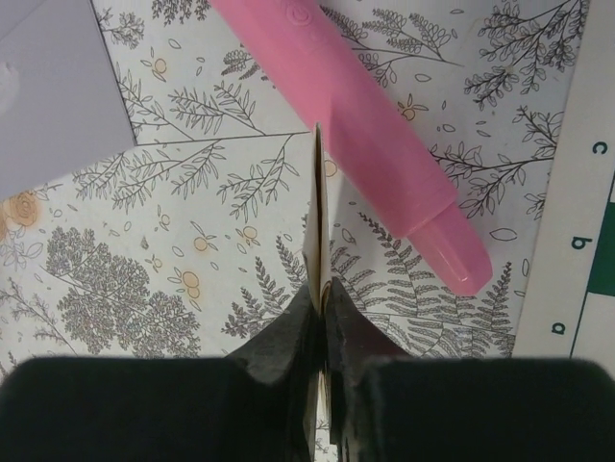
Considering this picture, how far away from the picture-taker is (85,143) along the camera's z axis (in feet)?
0.83

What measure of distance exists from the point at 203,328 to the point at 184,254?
4.6 cm

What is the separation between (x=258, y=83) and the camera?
0.20 m

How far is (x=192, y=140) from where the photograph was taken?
22.5cm

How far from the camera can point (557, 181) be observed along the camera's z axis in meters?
0.16

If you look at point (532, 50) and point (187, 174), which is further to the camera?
point (187, 174)

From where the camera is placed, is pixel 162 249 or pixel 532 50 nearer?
pixel 532 50

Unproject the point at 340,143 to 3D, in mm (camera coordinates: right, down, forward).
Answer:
(13, -34, 164)

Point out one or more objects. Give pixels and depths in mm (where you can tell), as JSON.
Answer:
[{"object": "letter", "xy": [317, 213]}, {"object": "pink cylinder", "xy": [365, 126], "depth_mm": 157}]

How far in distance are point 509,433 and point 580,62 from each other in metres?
0.17

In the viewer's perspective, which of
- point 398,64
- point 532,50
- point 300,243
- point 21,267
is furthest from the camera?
point 21,267

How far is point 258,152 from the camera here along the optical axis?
8.29 inches

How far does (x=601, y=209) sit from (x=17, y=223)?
0.35 m

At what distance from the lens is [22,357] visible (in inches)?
13.00

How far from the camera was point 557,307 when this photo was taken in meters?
0.17

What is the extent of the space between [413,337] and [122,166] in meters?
0.19

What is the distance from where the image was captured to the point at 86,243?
0.27 metres

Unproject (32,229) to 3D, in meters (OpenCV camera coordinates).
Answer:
(-0.190, -0.001, 0.292)
